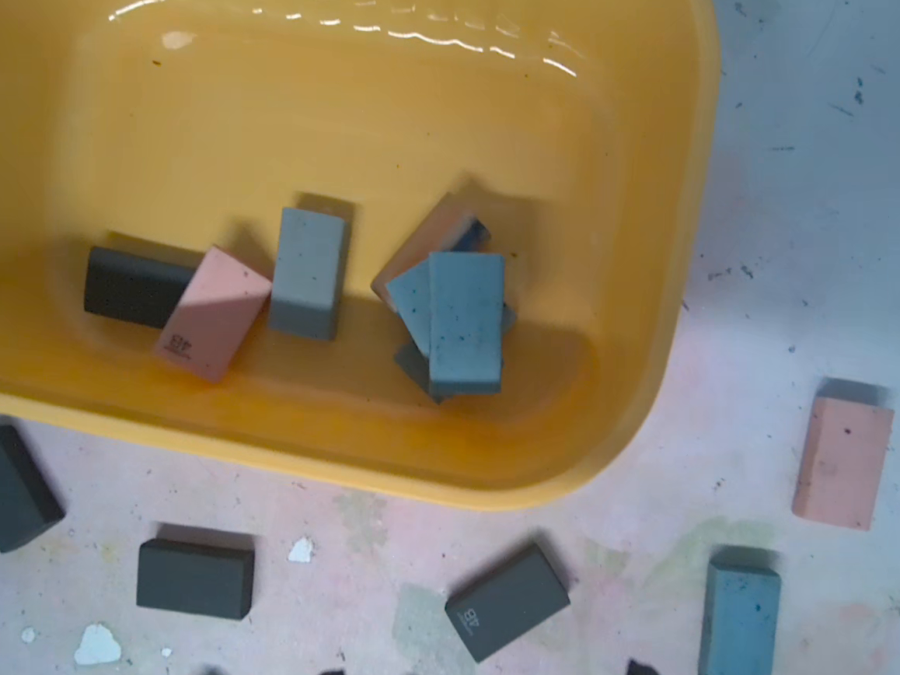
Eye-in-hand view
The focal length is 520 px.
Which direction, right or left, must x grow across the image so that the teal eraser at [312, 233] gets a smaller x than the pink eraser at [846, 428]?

Right

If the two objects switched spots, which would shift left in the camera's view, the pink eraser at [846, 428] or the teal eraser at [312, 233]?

The pink eraser

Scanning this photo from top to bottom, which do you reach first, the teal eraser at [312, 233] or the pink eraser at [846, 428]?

The teal eraser

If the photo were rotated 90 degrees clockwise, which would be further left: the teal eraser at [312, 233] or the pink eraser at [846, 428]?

The pink eraser

